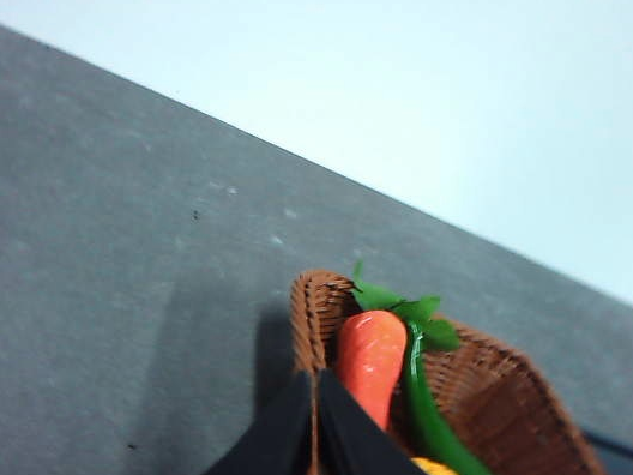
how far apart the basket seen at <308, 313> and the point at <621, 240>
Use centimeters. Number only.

76.1

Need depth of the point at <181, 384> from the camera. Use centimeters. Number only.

30.5

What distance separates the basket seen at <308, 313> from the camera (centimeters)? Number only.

30.1

